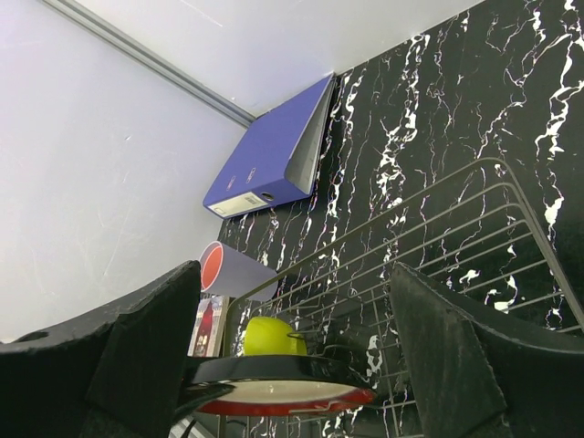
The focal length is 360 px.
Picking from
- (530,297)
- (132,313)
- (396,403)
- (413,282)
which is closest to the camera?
(132,313)

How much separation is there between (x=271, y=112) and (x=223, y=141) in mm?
153

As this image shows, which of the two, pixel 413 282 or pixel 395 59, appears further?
pixel 395 59

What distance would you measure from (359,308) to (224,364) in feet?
0.775

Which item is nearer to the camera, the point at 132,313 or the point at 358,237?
the point at 132,313

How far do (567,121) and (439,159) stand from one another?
14.2 cm

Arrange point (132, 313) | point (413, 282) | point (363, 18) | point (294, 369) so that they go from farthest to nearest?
point (363, 18) → point (294, 369) → point (413, 282) → point (132, 313)

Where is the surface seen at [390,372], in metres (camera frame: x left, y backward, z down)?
(-0.111, -0.417, 0.176)

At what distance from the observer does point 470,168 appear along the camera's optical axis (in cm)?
42.8

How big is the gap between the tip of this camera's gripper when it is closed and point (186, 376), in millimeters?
223

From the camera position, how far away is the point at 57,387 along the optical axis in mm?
63

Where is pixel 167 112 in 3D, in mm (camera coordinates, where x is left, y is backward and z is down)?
(310, -860, -267)

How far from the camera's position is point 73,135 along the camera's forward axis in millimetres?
734

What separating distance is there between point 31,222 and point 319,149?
0.574 meters

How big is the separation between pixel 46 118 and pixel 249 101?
45.1 centimetres

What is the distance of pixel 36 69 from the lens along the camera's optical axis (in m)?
0.701

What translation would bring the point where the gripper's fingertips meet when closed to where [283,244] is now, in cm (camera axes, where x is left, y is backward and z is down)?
(2.1, -52.6, 2.0)

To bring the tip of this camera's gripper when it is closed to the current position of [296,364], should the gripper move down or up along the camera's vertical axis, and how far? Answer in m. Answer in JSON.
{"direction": "down", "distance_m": 0.097}

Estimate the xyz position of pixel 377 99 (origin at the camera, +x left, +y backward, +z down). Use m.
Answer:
(-0.142, -0.621, -0.215)

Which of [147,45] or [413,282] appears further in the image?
[147,45]

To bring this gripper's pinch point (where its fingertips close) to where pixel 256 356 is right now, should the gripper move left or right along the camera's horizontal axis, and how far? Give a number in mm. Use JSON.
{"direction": "left", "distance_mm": 30}

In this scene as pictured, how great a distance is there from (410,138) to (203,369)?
1.371ft

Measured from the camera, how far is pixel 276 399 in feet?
1.262

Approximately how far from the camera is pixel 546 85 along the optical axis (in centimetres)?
40.0

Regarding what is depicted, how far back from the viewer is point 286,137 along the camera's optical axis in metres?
0.710

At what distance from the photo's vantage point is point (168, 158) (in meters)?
0.856

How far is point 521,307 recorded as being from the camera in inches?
13.33
